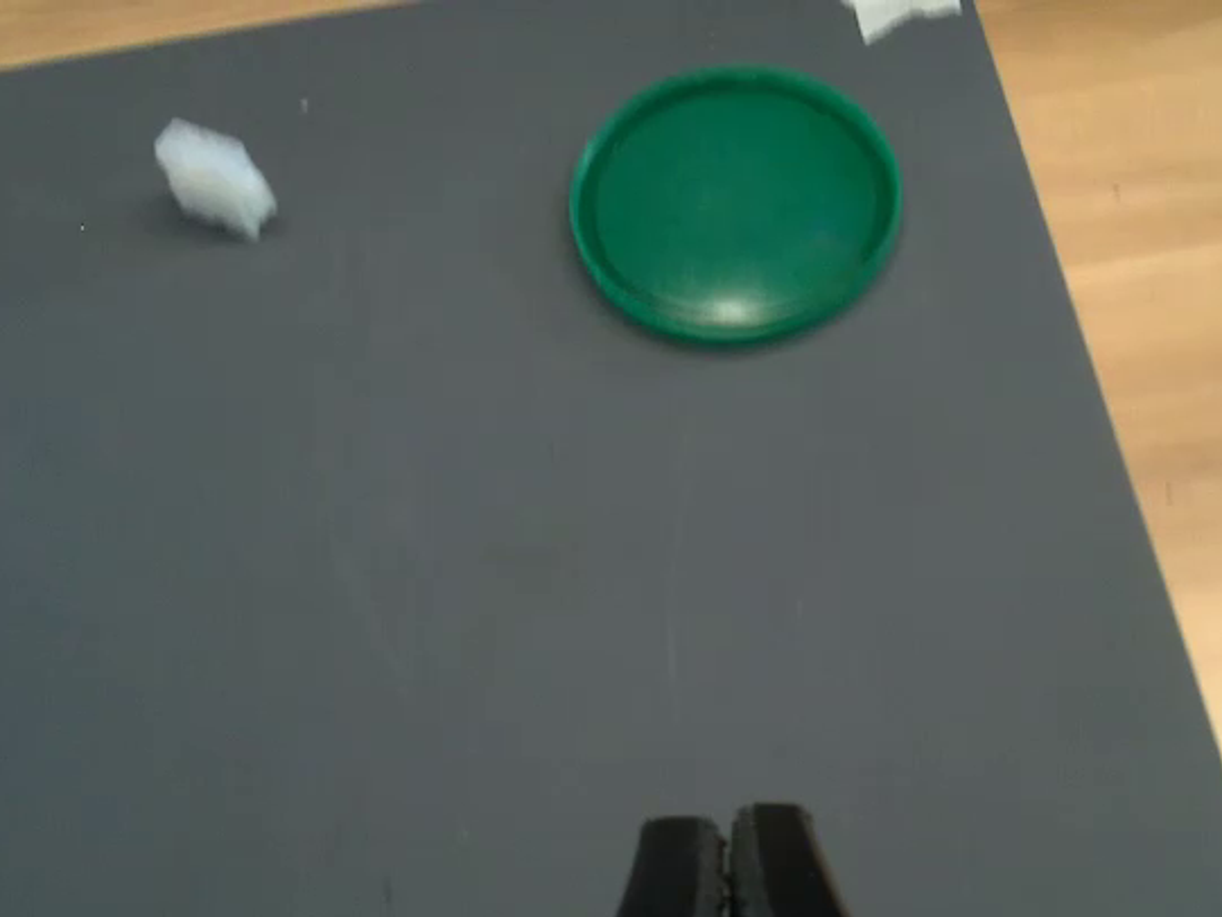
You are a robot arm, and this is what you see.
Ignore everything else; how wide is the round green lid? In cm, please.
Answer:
8.8 cm
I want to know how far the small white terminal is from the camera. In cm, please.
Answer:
36.6 cm
